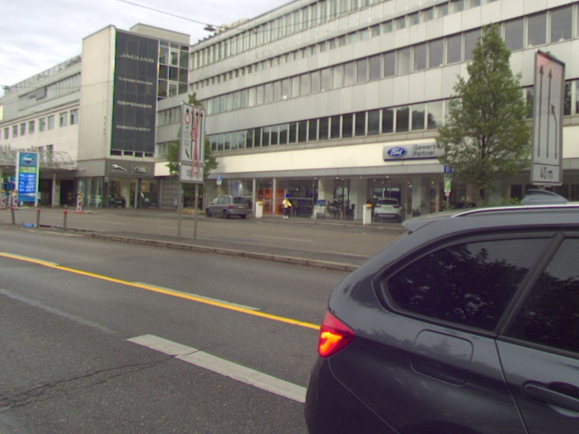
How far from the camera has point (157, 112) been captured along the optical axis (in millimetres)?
62417

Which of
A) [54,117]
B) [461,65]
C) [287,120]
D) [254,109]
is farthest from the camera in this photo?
[54,117]

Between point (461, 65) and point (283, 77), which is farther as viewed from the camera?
point (283, 77)

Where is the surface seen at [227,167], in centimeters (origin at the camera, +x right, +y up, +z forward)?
(-549, 434, 4963)

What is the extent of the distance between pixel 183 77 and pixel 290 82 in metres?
25.5

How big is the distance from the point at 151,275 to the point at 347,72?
31880 millimetres

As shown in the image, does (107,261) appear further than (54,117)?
No

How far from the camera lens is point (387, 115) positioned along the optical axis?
36.0 m

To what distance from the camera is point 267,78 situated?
4457cm

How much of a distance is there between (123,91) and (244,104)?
1636 cm

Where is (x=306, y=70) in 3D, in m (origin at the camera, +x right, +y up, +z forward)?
(1.31, 10.56, 40.41)

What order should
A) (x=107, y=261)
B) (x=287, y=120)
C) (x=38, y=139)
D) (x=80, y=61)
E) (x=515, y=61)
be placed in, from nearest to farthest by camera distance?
(x=107, y=261)
(x=515, y=61)
(x=287, y=120)
(x=80, y=61)
(x=38, y=139)

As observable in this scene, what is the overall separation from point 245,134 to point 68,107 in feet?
92.5

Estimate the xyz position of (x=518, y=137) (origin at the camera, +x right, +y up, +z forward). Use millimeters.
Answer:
(10099, 3408, 23608)

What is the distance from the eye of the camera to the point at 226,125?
1956 inches

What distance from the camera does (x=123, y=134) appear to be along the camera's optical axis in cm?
6054

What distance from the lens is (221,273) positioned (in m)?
10.2

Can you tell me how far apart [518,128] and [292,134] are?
2825 cm

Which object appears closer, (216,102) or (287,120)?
(287,120)

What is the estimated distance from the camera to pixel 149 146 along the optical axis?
205ft

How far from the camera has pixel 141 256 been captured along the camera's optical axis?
12.8 m

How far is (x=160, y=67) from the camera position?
62868 millimetres

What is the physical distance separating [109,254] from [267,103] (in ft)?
122
